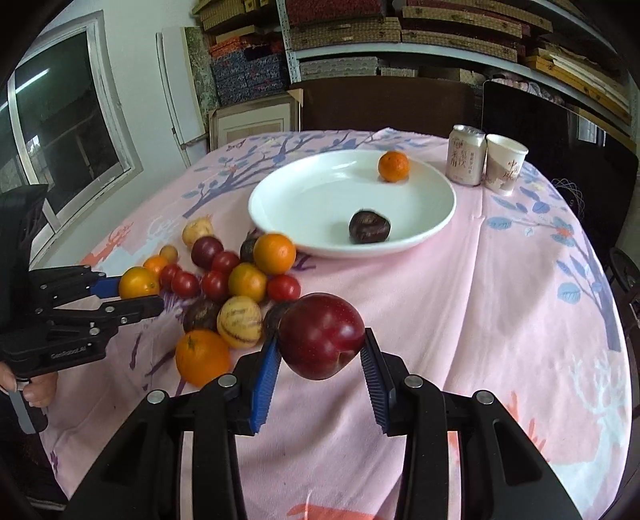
1. Estimate the camera's range to the can at pixel x=466, y=155. Measure in millimeters. Number only.
293
2. Guess how far the small orange at pixel x=394, y=166 is from the lens. Measure in millimeters. Number only.
310
3. how far away is the paper cup at pixel x=505, y=164 from the camera in this shot
Measure in millimeters. Number only.
261
4. So how far is the can at pixel x=466, y=155 from the small orange at pixel x=394, y=166 in millimeters? Number only.
121
5. nearer the camera? the point at x=365, y=443 or the striped yellow fruit at pixel x=240, y=322
point at x=365, y=443
6. Compare the depth of the dark red plum at pixel x=322, y=336 and the big orange at pixel x=274, y=253. Which is farther?
big orange
7. closer to camera: the point at x=367, y=125 or the dark purple fruit at pixel x=369, y=227?
dark purple fruit at pixel x=369, y=227
